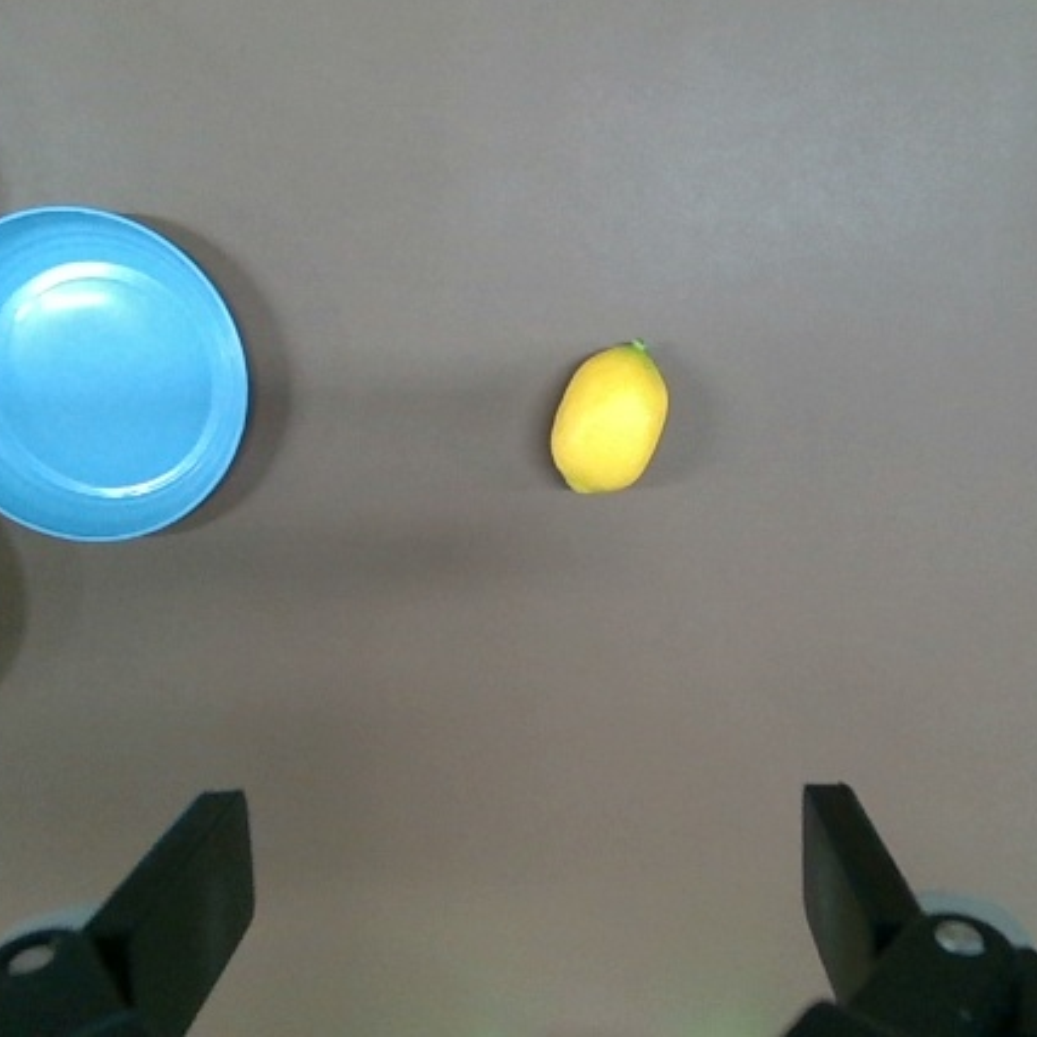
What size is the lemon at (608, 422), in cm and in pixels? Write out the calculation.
Physical span ≈ 9.1 cm
Edges: (585, 492), (636, 340)
Span in the image = √((636 − 585)² + (492 − 340)²) = 160 px
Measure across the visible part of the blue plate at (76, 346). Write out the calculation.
Physical span ≈ 19.8 cm
Edges: (78, 207), (78, 537)
Span in the image = 537 − 207 = 330 px
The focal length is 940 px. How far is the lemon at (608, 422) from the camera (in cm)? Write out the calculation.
Distance from the camera = focal length × physical span / span in the image = 940 × 9.1 / 160 = 53.5 cm
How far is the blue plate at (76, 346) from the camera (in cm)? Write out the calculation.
Distance from the camera = focal length × physical span / span in the image = 940 × 19.8 / 330 = 56.4 cm
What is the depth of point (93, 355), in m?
0.568
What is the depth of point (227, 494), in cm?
59.5
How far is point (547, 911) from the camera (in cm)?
65.1
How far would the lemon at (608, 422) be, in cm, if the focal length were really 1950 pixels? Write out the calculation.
Distance from the camera = focal length × physical span / span in the image = 1950 × 9.1 / 160 = 110.9 cm
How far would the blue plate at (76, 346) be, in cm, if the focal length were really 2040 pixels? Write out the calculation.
Distance from the camera = focal length × physical span / span in the image = 2040 × 19.8 / 330 = 122.4 cm
